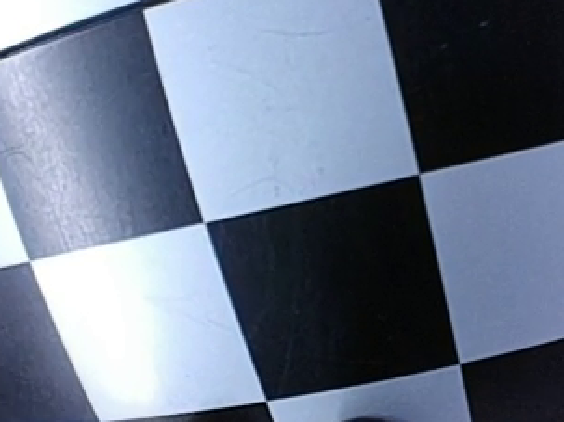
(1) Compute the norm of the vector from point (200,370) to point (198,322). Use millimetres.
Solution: I get 9 mm.
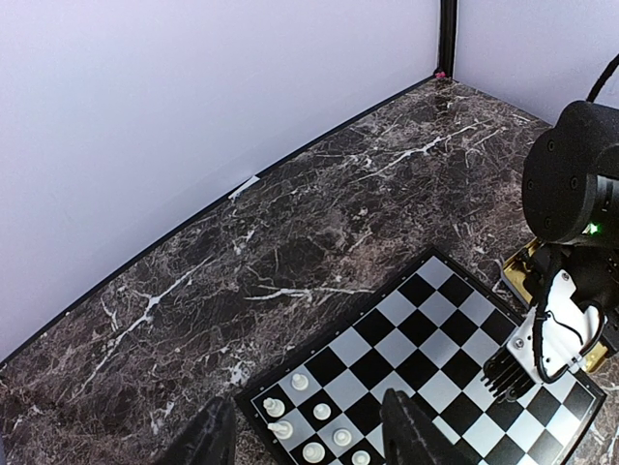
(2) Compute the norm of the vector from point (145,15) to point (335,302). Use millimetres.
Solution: I get 413 mm.
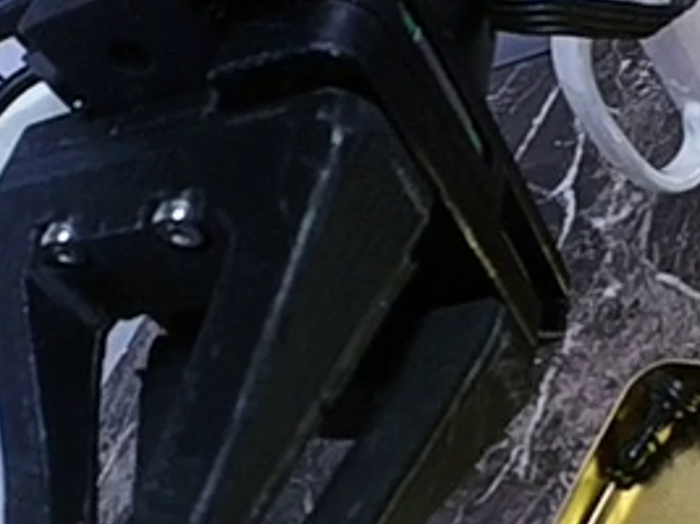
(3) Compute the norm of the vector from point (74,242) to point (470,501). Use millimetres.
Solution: I get 233 mm.
